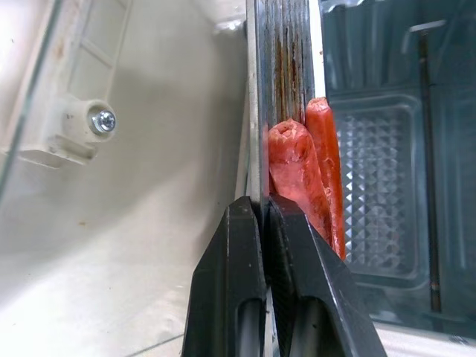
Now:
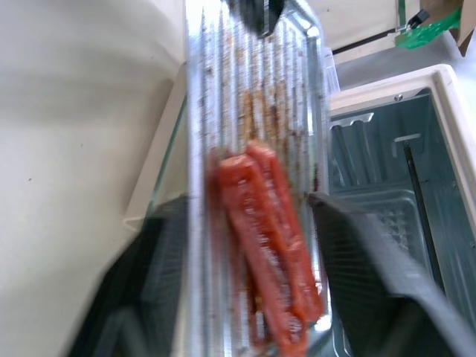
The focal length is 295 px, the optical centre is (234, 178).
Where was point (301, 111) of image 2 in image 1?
out of view
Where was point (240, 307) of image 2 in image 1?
hidden
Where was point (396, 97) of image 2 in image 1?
out of view
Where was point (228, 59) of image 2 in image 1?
out of view
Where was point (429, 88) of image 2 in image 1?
out of view
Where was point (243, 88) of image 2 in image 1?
out of view
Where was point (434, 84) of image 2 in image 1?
out of view
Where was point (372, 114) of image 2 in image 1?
out of view
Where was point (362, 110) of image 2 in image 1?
out of view
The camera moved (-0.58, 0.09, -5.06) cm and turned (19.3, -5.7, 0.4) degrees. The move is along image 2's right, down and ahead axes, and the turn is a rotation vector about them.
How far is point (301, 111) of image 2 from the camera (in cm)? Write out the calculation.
In image 1: out of view, so can't triangulate
Estimated depth: about 17.6 cm
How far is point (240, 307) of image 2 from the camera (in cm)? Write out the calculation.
In image 1: hidden, so can't triangulate
Estimated depth: about 11.4 cm
